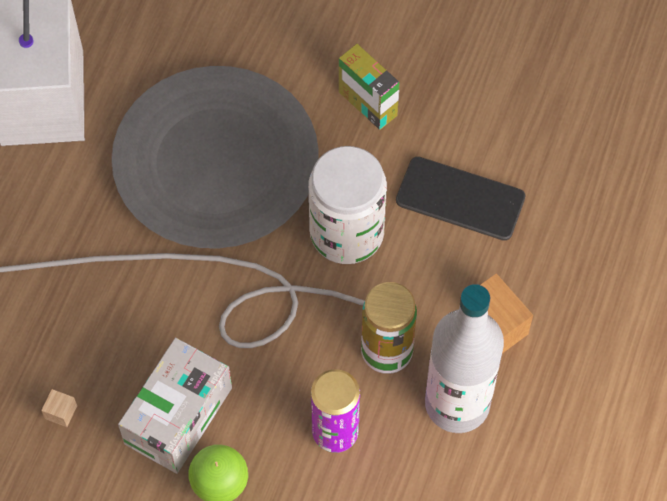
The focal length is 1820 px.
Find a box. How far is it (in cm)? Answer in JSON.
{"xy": [176, 405], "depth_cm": 203.9}
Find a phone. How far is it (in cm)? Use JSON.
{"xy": [460, 198], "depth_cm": 222.0}
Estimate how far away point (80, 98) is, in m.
2.246
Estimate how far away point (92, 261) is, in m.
2.190
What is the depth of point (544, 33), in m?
2.330
